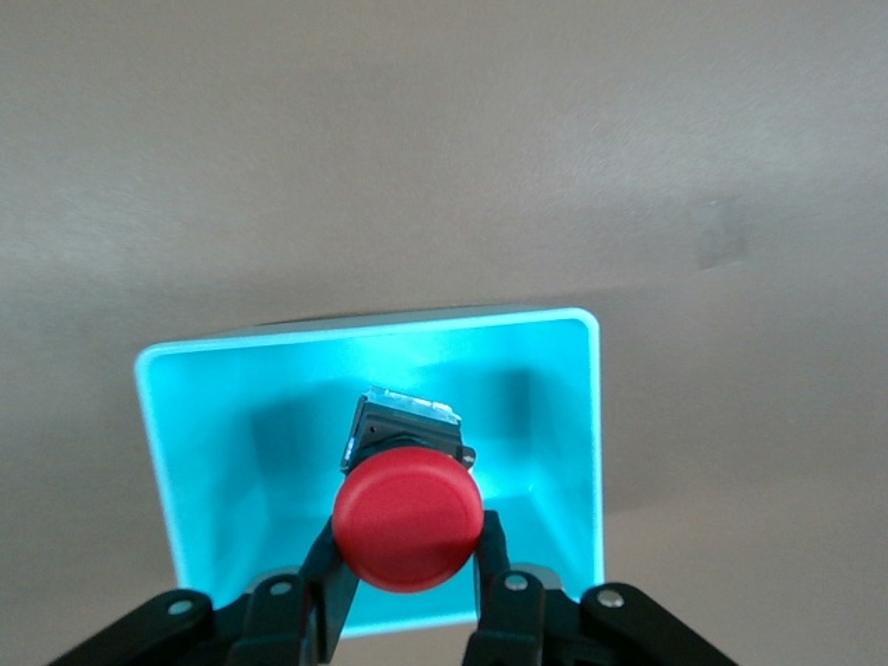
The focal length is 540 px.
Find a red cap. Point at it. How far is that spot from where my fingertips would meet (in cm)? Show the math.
Where the fingertips would meet: pixel (414, 542), depth ~ 16.4 cm
Red cap: pixel (408, 512), depth ~ 13.4 cm
Ahead = object depth - fingertip depth = 13.4 - 16.4 = -3.0 cm
Right of the fingertips ~ 0.0 cm
Down from the fingertips ~ -1.9 cm
Straight-line distance = sqrt(ahead**2 + right**2 + down**2) = sqrt((-3.0)**2 + 0.0**2 + (-1.9)**2) = 3.6 cm
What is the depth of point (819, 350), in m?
0.26
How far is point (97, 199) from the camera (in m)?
0.22
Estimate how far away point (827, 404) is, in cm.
26.3
